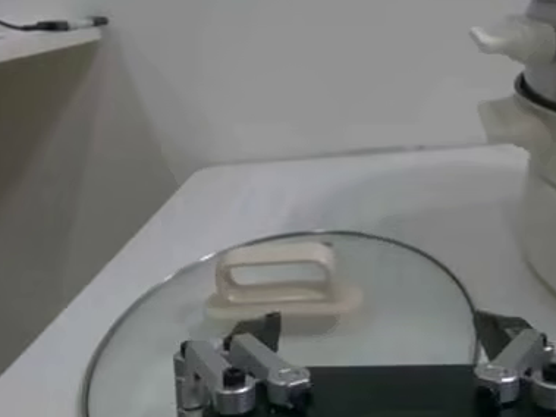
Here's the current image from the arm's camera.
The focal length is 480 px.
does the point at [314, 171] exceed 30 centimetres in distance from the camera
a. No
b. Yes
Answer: b.
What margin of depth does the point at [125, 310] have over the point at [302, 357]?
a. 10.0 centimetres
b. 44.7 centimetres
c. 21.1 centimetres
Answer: a.
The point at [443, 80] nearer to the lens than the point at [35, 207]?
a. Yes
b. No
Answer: a.
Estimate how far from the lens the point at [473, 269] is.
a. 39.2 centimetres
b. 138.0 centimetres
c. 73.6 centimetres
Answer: a.
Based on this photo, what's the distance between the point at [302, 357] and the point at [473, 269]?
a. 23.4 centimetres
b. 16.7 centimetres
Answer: b.
